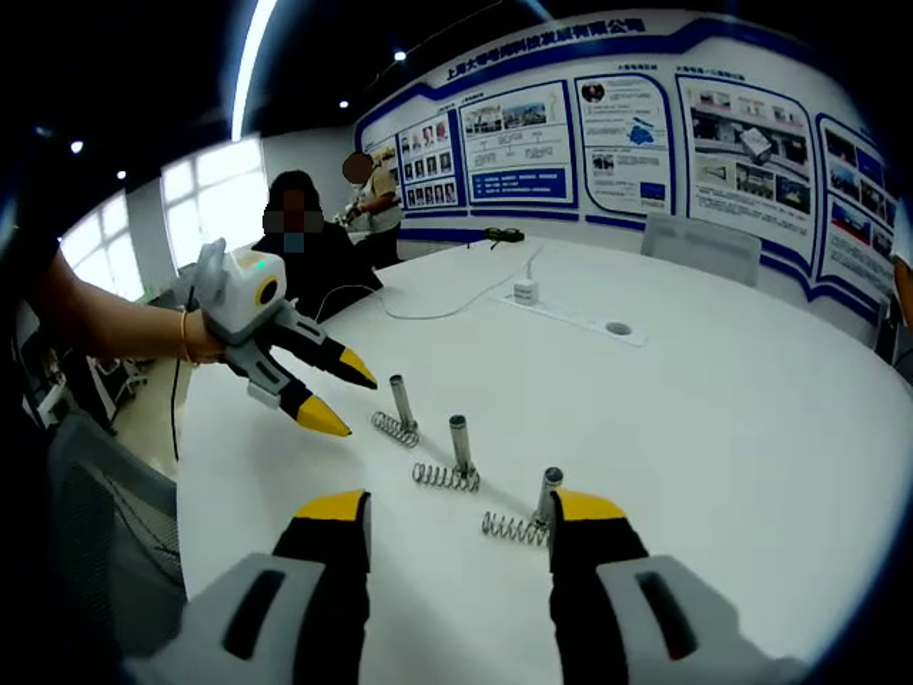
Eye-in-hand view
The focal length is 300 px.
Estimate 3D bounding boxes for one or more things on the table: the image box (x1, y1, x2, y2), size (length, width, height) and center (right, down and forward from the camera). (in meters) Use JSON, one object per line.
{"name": "metal cylindrical pin", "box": [449, 415, 475, 477], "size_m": [0.012, 0.011, 0.057], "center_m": [0.005, 0.079, 0.209]}

